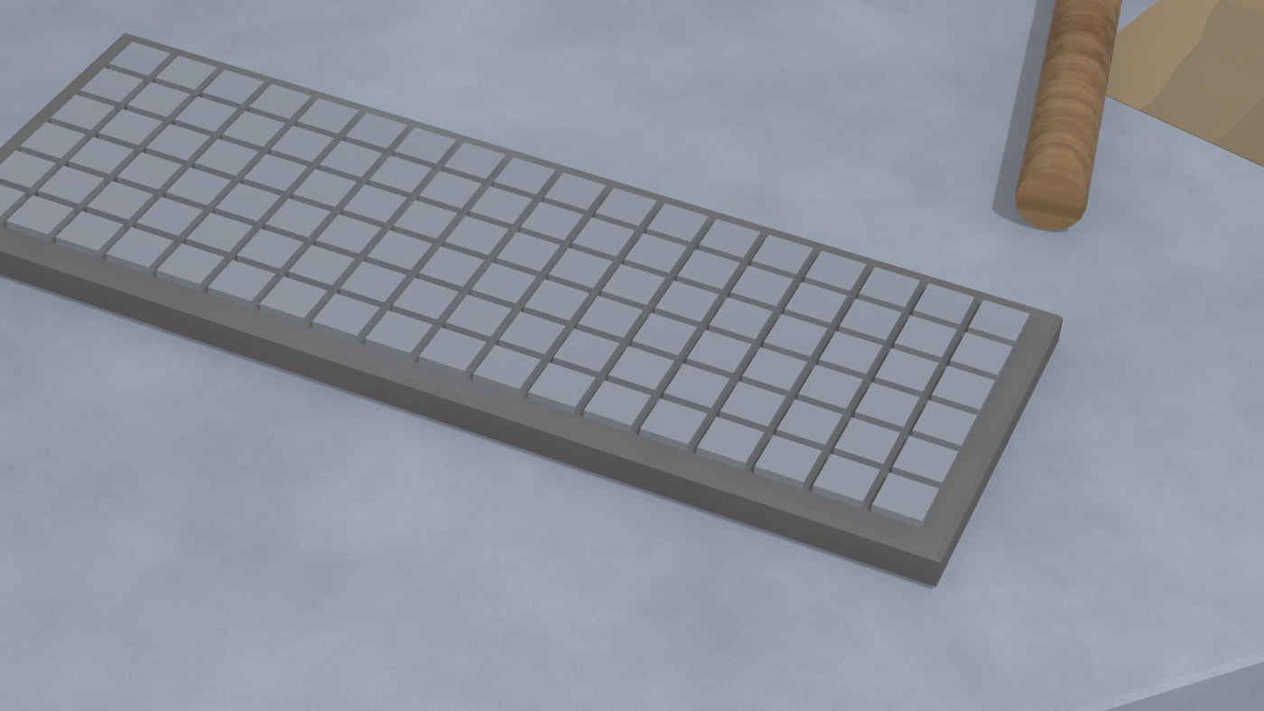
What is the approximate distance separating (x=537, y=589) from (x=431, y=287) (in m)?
0.127

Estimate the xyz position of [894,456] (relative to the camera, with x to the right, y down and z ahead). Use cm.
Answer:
(8.1, 3.1, 85.3)

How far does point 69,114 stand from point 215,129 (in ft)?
0.169

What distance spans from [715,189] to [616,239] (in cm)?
6.7

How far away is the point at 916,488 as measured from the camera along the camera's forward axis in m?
0.837

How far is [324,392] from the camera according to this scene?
88.1 cm

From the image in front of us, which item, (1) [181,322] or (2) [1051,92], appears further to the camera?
(2) [1051,92]

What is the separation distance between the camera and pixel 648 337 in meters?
0.885

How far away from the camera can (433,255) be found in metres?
0.911

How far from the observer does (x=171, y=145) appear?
3.116 feet

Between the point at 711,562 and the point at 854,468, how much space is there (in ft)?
0.174

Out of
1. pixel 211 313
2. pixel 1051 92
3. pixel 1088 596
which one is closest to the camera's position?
pixel 1088 596

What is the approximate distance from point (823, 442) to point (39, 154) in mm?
293

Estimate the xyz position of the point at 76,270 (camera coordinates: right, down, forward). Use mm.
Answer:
(-181, -28, 900)

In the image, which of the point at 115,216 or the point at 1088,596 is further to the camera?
the point at 115,216

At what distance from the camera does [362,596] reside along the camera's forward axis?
2.663 ft

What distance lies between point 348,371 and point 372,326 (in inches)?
0.78

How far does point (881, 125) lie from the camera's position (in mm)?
1014

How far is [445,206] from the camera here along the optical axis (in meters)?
0.934

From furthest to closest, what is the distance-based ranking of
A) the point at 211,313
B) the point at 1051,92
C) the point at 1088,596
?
the point at 1051,92 > the point at 211,313 > the point at 1088,596

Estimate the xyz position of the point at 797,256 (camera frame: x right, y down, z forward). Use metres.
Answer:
(0.055, -0.033, 0.923)

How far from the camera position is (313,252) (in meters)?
0.909

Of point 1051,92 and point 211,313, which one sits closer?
point 211,313
